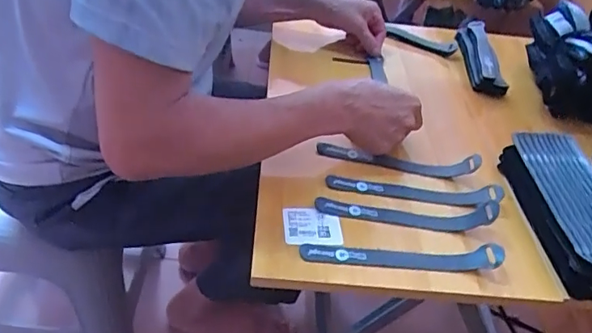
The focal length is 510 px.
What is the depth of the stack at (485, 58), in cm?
84.5
